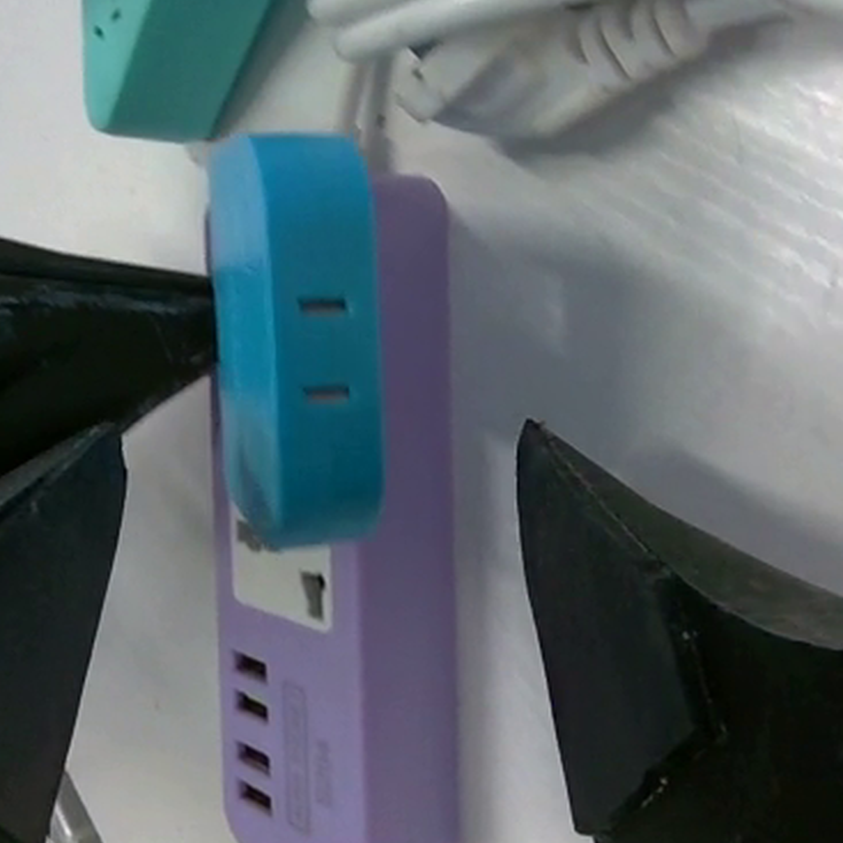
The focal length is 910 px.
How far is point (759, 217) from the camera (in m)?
0.15
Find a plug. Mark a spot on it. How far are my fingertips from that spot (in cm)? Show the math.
Where the fingertips would meet: pixel (317, 447), depth ≈ 14.9 cm
Plug: pixel (297, 343), depth ≈ 12.9 cm
Forward = object depth − fingertip depth = 12.9 − 14.9 = -2.0 cm
Right of the fingertips ≈ -0.2 cm
Down from the fingertips ≈ -1.7 cm
Distance = √(forward² + right² + down²) = √((-2.0)² + (-0.2)² + (-1.7)²) = 2.6 cm
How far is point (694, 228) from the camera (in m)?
0.16
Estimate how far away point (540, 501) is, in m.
0.13
